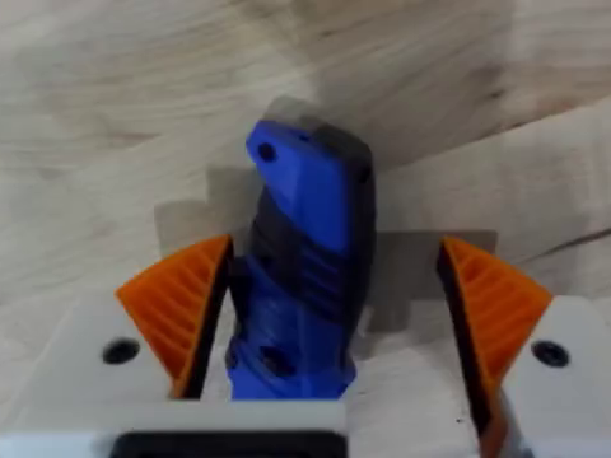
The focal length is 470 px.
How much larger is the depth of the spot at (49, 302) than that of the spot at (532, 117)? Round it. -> about 6 centimetres
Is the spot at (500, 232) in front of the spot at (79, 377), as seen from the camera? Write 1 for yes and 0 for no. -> 0
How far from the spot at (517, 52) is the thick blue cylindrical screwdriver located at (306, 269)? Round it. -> about 11 centimetres
